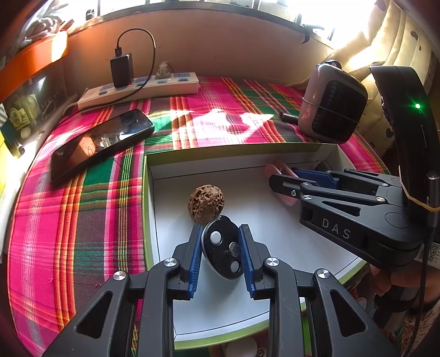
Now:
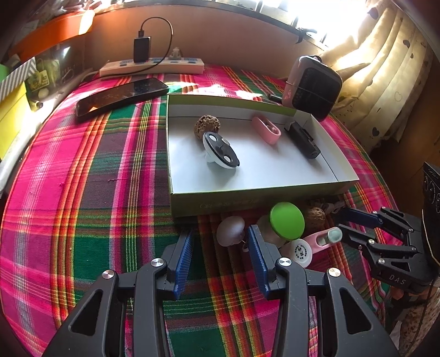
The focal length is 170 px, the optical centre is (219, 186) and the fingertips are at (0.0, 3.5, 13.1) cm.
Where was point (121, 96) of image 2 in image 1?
[97, 146]
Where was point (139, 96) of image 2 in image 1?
[118, 143]
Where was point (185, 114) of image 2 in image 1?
[176, 173]
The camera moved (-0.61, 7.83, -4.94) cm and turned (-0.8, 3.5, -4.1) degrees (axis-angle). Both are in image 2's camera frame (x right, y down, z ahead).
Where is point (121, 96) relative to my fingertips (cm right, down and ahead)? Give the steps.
Same point in image 1: (97, 146)
Lens distortion: large, but it has little effect on this depth
Corrected for the turn = (97, 146) rotated by (0.8, -3.5, 4.1) degrees = (84, 132)
Disparity in x = 84 − 121 = -37 px
Pixels from centre = 84 − 219 = -135 px
Depth = (focal length × move right − pixels from centre × move ahead) / disparity = (170 × (-0.61) − (-135) × (-4.94)) / (-37) = (-103.7 − 666.9) / (-37) = -770.6 / (-37) = 20.8 cm
Right of the camera ≈ -15.7 cm
Down from the camera ≈ -14.3 cm
From the fingertips = (right, down, depth) − fingertips = (-15.7, -14.3, 20.8) − (0.0, 3.5, 13.1) = (-15.7, -17.8, 7.7) cm
Would the fingertips close on that exact spot? no
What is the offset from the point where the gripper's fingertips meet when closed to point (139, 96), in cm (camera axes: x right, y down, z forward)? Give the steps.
Same point in image 1: (118, 143)
Lens distortion: too large to triangulate
Depth ≈ 21.5 cm
Right of the camera ≈ -12.5 cm
Down from the camera ≈ -14.1 cm
From the fingertips = (right, down, depth) − fingertips = (-12.5, -14.1, 21.5) − (0.0, 3.5, 13.1) = (-12.5, -17.6, 8.4) cm
Would the fingertips close on that exact spot? no
